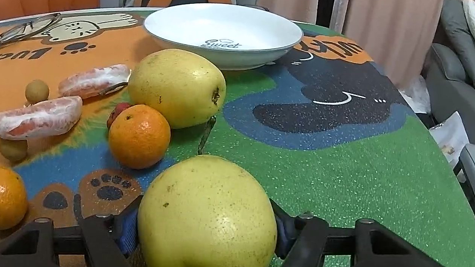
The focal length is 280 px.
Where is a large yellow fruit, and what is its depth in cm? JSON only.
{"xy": [180, 84], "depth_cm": 18.8}
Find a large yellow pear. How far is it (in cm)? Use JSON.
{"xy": [205, 217], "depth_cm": 8.9}
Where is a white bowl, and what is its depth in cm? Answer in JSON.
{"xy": [235, 36], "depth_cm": 38.2}
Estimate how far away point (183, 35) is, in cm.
36.9
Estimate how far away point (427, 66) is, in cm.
146.6
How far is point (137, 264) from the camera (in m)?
0.123
